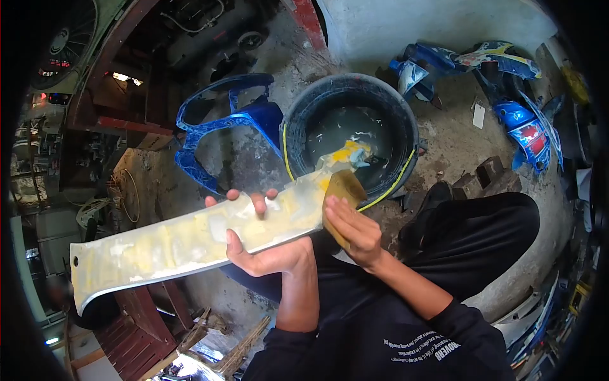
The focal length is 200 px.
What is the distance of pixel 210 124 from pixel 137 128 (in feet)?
1.400

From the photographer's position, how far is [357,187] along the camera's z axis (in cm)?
32.4

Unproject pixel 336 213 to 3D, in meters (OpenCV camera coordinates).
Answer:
(0.042, 0.025, 0.286)

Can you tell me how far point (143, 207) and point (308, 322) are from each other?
1.442m

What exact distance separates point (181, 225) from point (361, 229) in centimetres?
25.6

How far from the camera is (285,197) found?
0.903ft

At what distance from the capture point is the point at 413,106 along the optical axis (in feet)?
1.900

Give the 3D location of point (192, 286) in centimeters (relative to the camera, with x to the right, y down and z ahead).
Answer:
(-68.5, 52.9, 91.9)

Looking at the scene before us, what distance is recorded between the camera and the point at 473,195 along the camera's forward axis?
18.37 inches

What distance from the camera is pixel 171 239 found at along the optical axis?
196 millimetres

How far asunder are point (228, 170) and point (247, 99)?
1.099 feet

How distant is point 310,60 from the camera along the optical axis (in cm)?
66.8

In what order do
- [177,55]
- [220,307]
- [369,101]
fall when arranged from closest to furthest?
[369,101] < [177,55] < [220,307]

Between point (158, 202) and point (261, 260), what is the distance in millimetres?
1217

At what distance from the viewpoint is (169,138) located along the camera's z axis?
0.805 meters

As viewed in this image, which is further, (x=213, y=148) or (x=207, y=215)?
(x=213, y=148)

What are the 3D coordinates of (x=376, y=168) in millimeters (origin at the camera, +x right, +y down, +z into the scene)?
(206, -86, 560)

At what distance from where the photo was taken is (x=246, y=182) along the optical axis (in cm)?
80.4

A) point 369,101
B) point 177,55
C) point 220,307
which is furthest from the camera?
point 220,307

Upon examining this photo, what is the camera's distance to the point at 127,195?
1082 mm

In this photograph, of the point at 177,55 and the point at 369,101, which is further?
the point at 177,55

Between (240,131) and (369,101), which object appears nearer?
(369,101)

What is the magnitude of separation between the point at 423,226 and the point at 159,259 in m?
0.650
